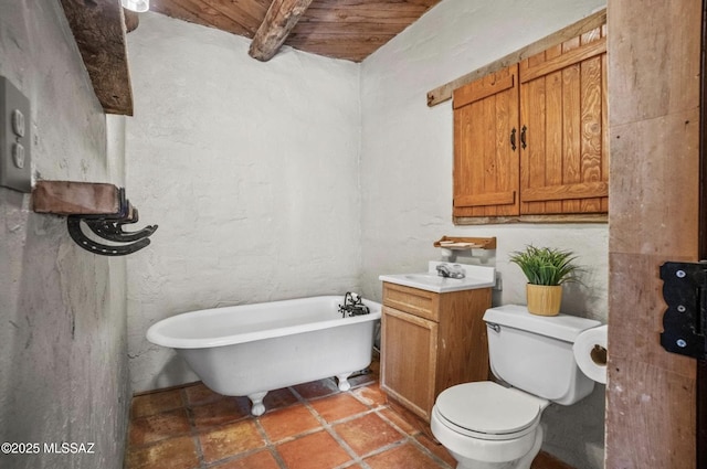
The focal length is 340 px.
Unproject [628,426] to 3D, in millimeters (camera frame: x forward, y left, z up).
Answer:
(604, -481, -337)

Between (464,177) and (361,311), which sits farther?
(361,311)

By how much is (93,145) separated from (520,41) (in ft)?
7.16

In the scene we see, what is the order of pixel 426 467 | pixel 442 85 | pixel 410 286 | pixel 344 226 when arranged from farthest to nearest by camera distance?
pixel 344 226 → pixel 442 85 → pixel 410 286 → pixel 426 467

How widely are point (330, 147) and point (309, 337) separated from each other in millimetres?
1823

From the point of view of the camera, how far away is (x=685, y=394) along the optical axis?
0.54 metres

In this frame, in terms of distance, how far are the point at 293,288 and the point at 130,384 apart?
4.43 feet

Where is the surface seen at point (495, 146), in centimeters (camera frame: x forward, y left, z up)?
(211, -87, 54)

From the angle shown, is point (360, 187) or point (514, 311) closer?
point (514, 311)

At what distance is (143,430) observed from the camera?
2.03 meters

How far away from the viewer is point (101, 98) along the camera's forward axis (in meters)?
1.27

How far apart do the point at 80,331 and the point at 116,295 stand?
3.46 ft

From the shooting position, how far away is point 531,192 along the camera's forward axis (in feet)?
6.23

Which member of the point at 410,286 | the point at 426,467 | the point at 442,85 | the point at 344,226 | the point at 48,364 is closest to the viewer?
the point at 48,364

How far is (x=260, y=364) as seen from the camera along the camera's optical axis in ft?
7.00

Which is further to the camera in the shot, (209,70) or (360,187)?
(360,187)

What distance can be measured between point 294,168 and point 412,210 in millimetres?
1132

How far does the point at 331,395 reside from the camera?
2447mm

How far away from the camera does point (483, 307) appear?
2.05 metres

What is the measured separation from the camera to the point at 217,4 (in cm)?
246

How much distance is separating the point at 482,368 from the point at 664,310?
165 centimetres

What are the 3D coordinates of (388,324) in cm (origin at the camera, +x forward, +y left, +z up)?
(229, -23, -60)

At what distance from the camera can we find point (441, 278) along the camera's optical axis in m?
2.32
